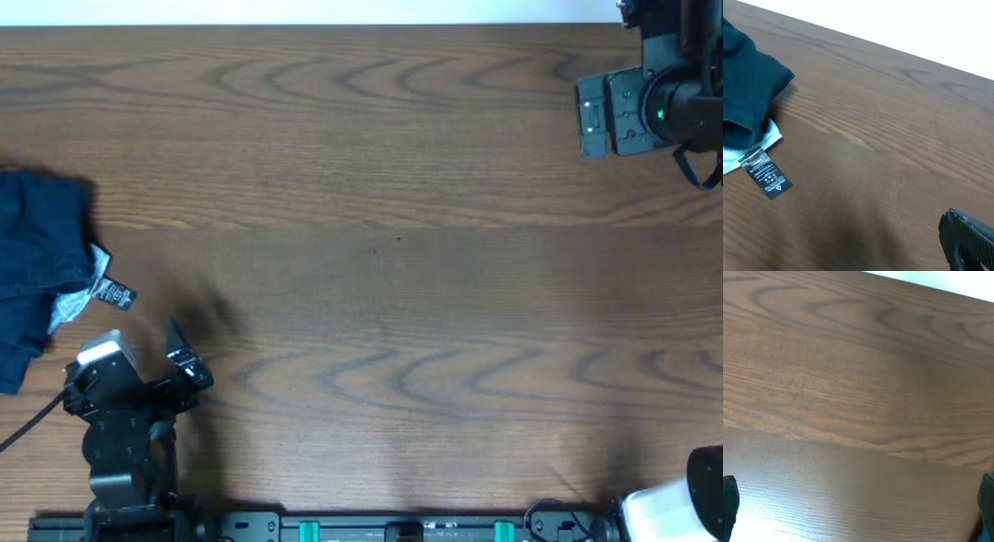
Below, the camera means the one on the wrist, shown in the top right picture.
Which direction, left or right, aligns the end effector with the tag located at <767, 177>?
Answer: left
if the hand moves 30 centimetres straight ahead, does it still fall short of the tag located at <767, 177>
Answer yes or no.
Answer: no
